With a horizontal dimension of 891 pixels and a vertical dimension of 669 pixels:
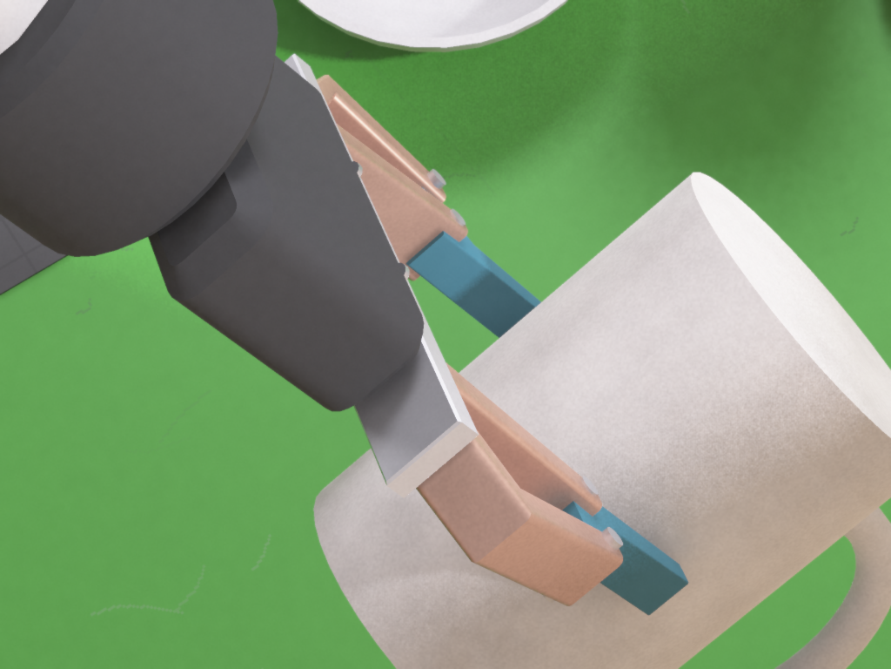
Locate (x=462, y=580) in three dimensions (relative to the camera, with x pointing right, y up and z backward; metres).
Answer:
(0.004, -0.051, -0.643)

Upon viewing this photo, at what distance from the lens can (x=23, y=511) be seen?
2.819 feet

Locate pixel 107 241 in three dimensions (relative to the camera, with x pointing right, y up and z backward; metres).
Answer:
(-0.061, 0.017, -0.559)

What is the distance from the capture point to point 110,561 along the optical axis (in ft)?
2.803

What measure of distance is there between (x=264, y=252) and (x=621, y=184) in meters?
0.355

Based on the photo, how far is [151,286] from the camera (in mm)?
883

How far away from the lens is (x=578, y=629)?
2.109 ft

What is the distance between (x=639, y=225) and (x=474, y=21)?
0.257 metres

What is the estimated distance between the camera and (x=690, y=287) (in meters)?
0.631

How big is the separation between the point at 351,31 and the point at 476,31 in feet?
0.132

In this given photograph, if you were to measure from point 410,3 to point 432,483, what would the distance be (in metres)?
0.358

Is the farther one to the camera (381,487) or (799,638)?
(799,638)

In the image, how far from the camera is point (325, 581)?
853 mm

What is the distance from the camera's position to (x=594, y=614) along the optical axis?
642 millimetres

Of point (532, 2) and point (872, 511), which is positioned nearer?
point (872, 511)

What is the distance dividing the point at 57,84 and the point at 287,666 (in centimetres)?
34.2

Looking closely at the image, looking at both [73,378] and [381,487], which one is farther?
[73,378]

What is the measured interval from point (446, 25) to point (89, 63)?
378 mm

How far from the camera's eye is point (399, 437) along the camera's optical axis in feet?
1.880

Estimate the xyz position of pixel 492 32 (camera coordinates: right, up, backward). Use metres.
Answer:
(0.013, 0.085, -0.875)

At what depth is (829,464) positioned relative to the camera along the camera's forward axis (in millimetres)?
632
